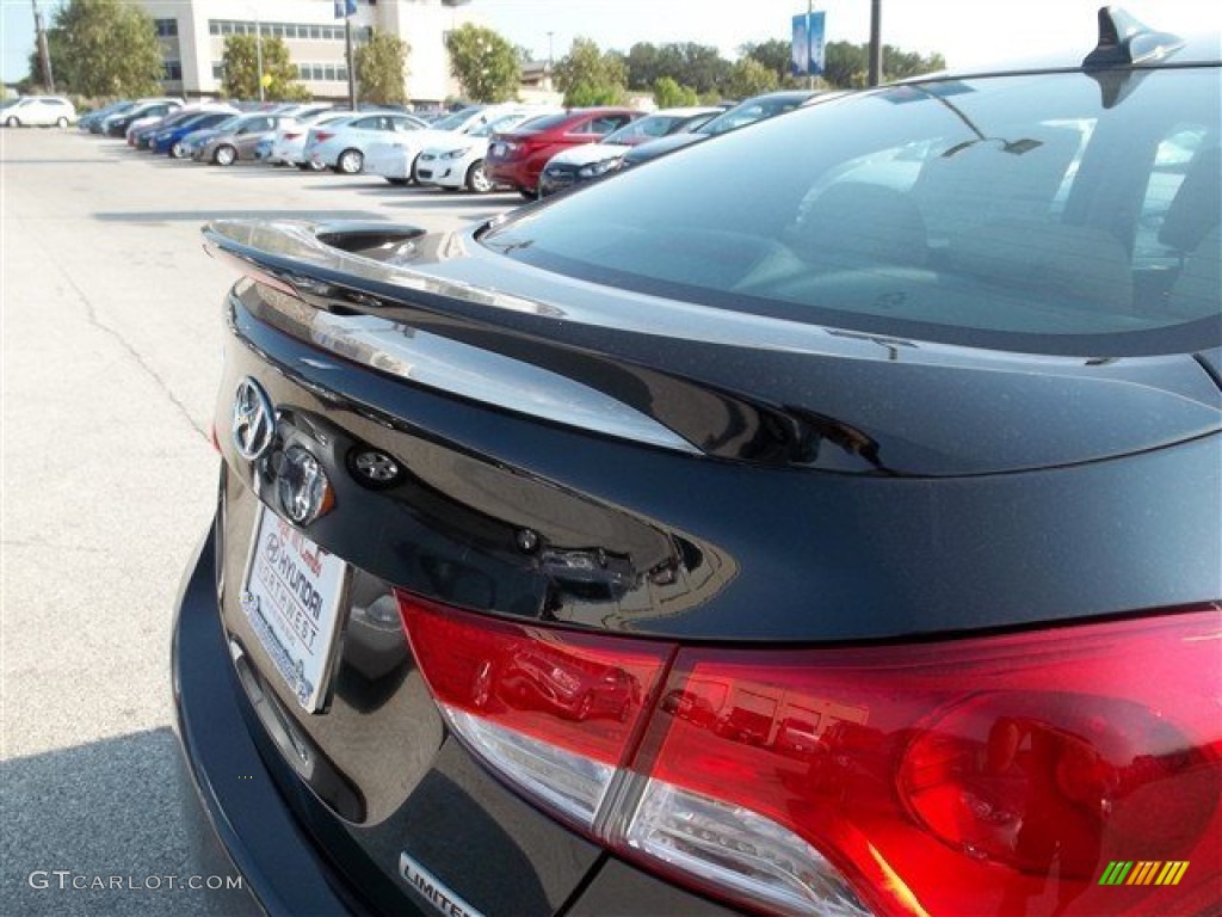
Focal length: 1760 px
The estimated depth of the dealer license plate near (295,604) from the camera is 177 cm.
